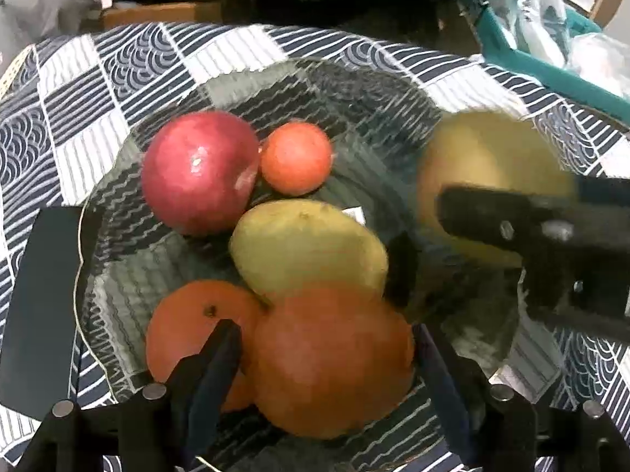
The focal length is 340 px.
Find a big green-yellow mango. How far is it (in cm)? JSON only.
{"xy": [482, 157], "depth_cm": 12.2}
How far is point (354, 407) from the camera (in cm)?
9.3
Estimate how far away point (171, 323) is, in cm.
12.9
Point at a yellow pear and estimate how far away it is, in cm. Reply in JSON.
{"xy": [306, 248], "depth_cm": 14.1}
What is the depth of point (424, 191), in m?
0.137
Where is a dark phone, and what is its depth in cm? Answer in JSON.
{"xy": [40, 306], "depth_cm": 16.5}
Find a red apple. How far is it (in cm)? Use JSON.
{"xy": [199, 172], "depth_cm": 15.7}
